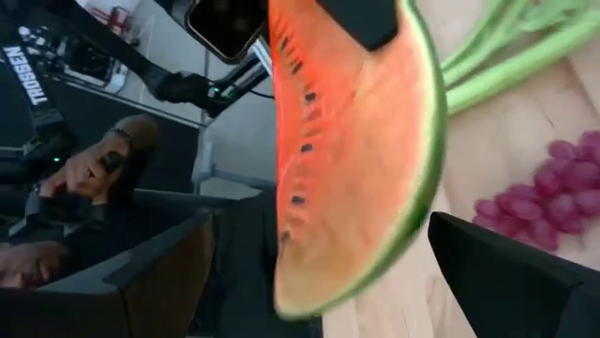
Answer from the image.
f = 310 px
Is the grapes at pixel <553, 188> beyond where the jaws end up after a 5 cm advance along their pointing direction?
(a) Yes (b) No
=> a
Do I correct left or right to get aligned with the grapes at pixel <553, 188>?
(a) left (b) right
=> b
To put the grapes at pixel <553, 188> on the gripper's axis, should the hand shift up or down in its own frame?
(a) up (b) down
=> b
